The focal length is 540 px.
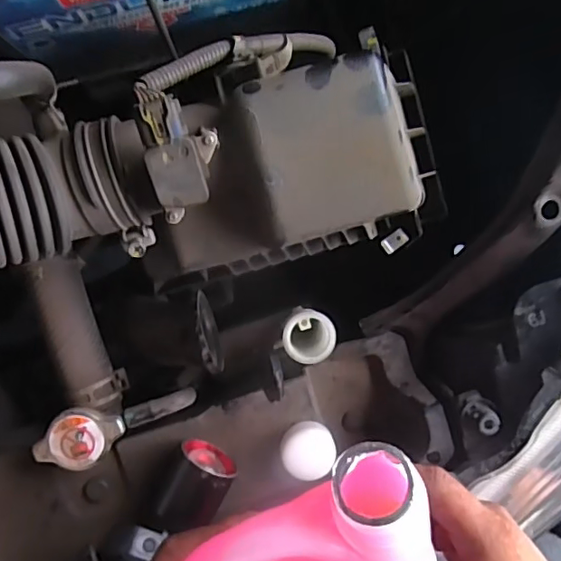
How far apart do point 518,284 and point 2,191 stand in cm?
34.1

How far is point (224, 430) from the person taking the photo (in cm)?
40.7

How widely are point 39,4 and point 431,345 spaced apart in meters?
0.368

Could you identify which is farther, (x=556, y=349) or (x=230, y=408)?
(x=230, y=408)

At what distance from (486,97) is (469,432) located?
12.01 inches

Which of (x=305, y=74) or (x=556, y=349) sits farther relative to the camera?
(x=556, y=349)

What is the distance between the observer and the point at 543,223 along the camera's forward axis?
35.7cm

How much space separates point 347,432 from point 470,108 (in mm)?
321

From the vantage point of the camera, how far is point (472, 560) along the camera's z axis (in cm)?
28.1

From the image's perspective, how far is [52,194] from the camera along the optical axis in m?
0.313

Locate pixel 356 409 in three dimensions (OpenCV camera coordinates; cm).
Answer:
(6.0, 10.3, 43.0)

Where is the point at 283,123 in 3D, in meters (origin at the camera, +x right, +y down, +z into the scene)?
(0.002, -0.089, 0.306)

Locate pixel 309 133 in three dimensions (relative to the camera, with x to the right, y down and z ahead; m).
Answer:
(0.016, -0.084, 0.309)

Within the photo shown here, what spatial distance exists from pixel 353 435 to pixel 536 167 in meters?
0.239

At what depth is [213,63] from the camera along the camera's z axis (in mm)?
316

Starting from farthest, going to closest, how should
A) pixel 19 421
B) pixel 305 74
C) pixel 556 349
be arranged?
1. pixel 19 421
2. pixel 556 349
3. pixel 305 74

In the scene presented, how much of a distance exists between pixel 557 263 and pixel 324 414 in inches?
8.00

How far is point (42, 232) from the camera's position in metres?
0.318

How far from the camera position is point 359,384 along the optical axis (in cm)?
43.0

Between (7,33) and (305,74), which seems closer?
(305,74)

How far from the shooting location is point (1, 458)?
15.82 inches

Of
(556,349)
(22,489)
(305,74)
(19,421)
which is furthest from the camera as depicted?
(19,421)

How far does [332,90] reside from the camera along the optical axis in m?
0.302
